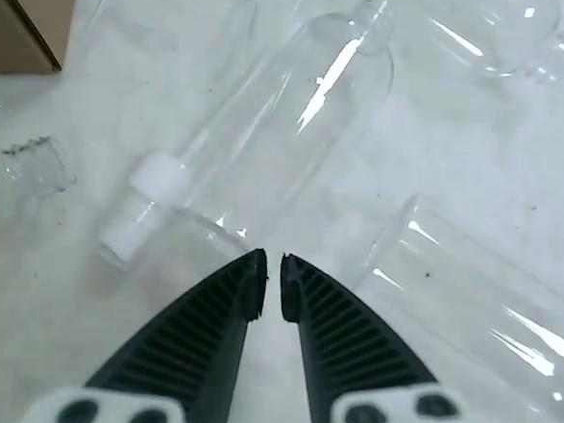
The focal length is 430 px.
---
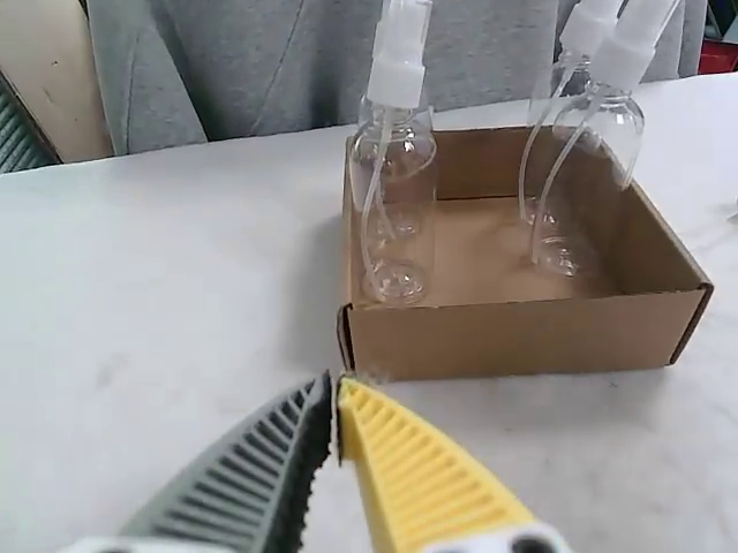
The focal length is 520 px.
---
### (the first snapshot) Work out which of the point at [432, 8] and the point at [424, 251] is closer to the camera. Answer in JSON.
{"answer": "point at [424, 251]"}

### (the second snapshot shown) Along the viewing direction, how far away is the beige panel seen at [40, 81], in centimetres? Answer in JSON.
{"answer_cm": 92.9}

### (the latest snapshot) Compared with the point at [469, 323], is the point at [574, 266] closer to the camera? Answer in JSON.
{"answer": false}

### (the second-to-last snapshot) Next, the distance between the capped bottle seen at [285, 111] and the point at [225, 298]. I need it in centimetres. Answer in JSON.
{"answer_cm": 9.8}

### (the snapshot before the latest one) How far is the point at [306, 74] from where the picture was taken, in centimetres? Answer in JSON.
{"answer_cm": 19.1}

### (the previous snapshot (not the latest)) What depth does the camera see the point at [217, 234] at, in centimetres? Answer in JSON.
{"answer_cm": 16.9}

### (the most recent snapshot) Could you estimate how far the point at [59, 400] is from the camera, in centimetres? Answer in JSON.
{"answer_cm": 29.6}

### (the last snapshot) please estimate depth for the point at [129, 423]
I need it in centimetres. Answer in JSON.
{"answer_cm": 27.9}

